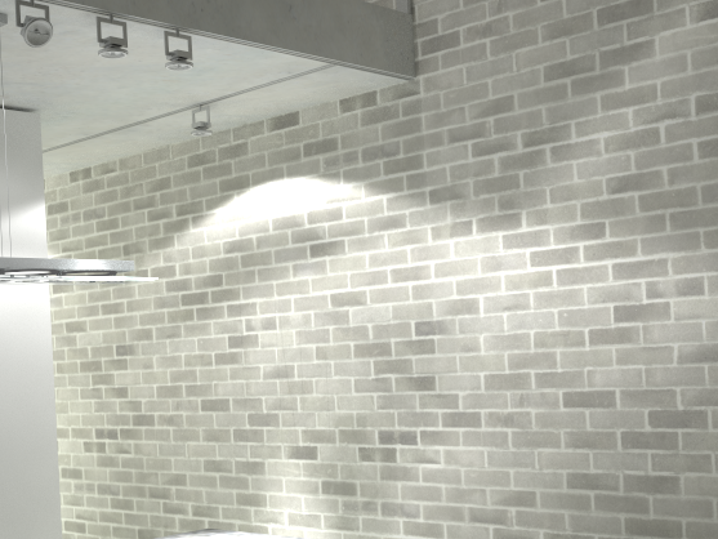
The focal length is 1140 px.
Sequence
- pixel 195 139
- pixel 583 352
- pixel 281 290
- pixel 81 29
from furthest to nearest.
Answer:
pixel 195 139
pixel 281 290
pixel 583 352
pixel 81 29

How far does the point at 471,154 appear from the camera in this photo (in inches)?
207

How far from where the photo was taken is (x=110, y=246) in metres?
7.15

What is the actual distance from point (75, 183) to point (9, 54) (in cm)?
277

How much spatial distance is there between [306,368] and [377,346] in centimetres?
51

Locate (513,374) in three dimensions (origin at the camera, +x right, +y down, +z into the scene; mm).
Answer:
(688, 468, 5077)

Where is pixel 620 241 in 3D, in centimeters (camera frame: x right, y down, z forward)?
(108, -11, 474)

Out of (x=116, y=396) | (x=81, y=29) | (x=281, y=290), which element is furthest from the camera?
(x=116, y=396)

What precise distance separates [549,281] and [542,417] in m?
0.59

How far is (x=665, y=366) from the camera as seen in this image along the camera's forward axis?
4584mm

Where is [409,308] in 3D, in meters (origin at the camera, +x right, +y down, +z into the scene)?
(0.24, 0.19, 5.50)

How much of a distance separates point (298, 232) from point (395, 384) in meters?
1.02

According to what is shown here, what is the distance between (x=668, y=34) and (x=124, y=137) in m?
3.16

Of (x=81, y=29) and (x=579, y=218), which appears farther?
(x=579, y=218)

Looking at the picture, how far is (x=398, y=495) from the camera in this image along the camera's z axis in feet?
18.1

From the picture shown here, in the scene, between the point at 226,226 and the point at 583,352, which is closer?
the point at 583,352

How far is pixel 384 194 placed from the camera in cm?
562

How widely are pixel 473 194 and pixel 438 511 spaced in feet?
4.90

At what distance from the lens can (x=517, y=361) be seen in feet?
16.6

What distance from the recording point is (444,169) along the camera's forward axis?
537 centimetres

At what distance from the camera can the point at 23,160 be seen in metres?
5.59

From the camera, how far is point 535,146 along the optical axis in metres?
5.03
